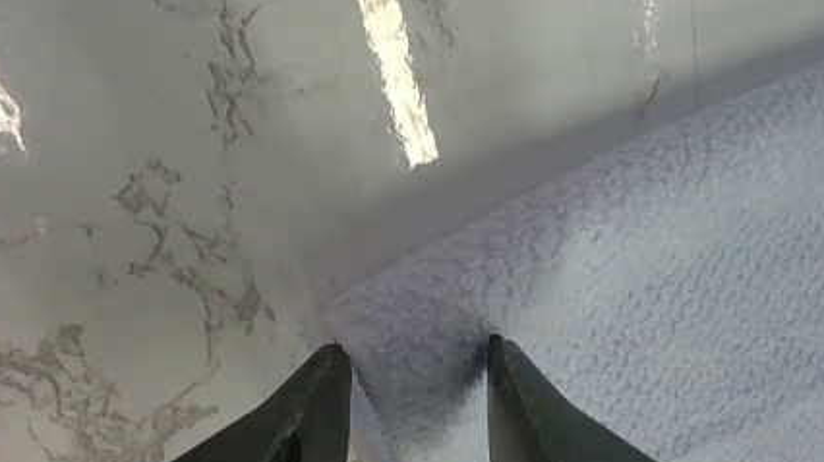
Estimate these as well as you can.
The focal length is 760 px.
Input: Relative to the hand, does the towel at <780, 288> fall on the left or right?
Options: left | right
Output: right
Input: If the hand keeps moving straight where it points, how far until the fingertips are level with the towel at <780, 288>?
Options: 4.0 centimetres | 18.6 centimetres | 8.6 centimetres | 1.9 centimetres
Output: 4.0 centimetres
